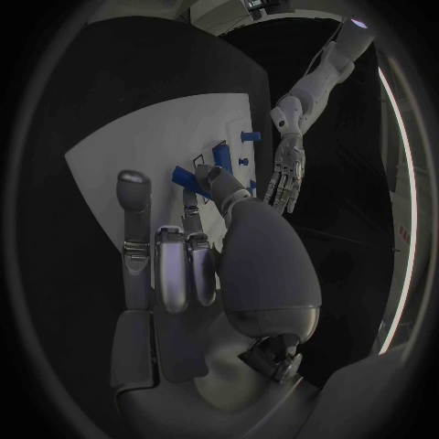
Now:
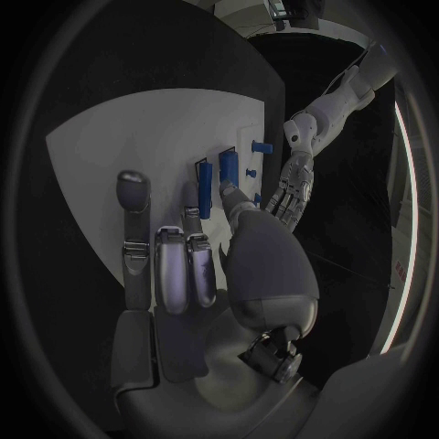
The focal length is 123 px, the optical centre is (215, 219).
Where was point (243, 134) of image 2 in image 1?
[232, 128]
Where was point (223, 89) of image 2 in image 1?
[209, 91]
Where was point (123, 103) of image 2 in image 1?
[129, 119]
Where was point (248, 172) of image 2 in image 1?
[240, 161]
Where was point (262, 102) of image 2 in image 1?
[246, 95]
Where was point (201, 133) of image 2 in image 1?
[195, 134]
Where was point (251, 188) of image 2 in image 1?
[246, 176]
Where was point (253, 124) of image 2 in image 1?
[240, 117]
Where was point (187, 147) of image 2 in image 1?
[184, 148]
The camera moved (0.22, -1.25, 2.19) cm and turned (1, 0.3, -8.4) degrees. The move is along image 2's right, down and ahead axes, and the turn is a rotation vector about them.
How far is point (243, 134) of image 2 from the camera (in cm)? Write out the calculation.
Same point in image 1: (232, 128)
Lens distortion: too large to triangulate
Depth ~ 20.6 cm
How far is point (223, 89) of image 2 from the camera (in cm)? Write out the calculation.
Same point in image 1: (209, 91)
Lens distortion: small
Corrected for the turn = (209, 91) rotated by (-1, -0.3, 8.4) degrees = (227, 96)
Parallax in y = 96 - 89 = 7 px, too small to triangulate
Depth ~ 14.4 cm
